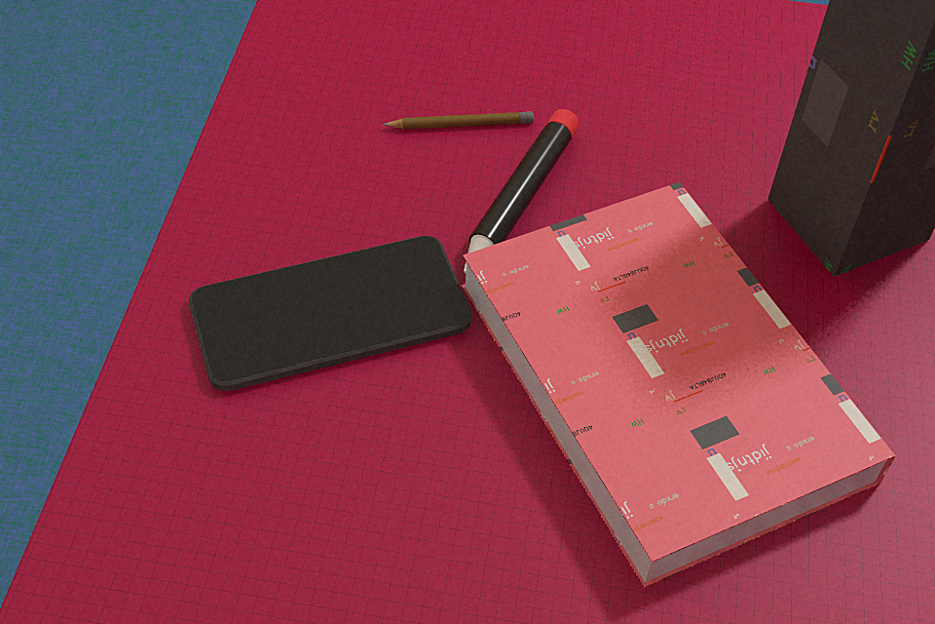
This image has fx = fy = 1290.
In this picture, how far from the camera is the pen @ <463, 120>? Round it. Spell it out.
Eighty-three centimetres.
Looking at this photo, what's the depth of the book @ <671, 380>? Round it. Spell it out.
Sixty-eight centimetres.
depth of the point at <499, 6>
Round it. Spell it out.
Ninety-one centimetres.
